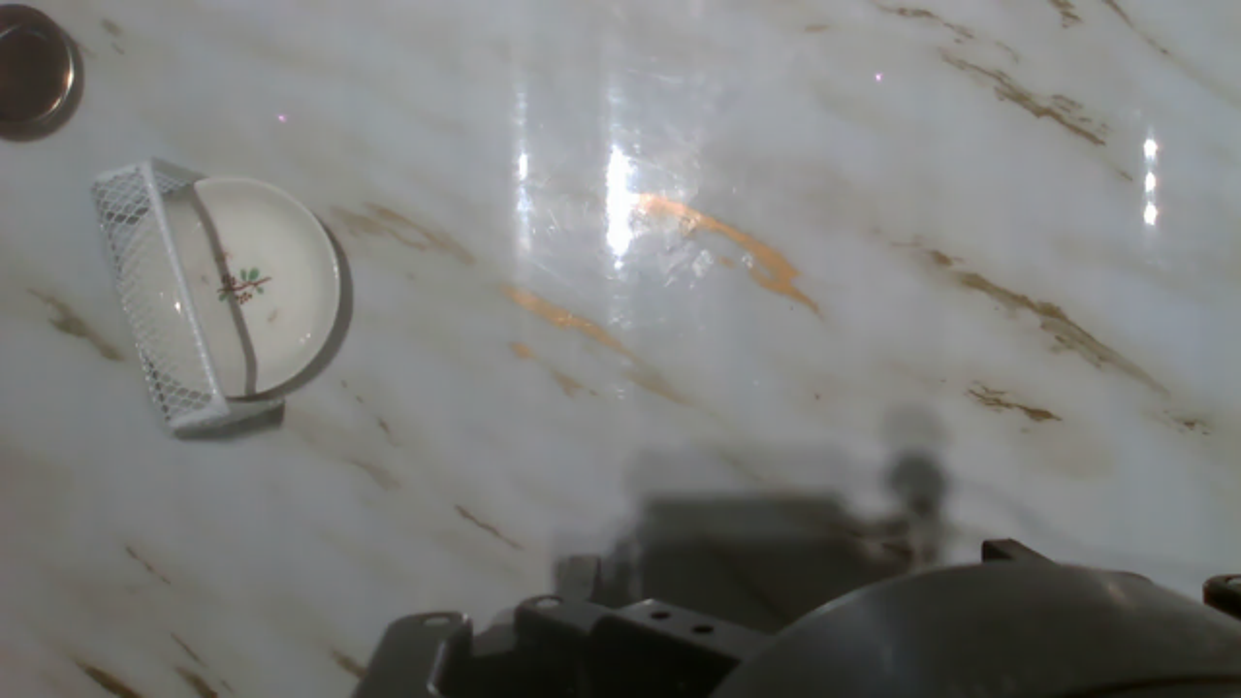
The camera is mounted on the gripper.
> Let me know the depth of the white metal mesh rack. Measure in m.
0.376 metres
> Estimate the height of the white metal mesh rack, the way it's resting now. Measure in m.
0.063 metres
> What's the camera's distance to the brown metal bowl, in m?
0.419 metres
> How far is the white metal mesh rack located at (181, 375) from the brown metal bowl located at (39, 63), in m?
0.179 metres
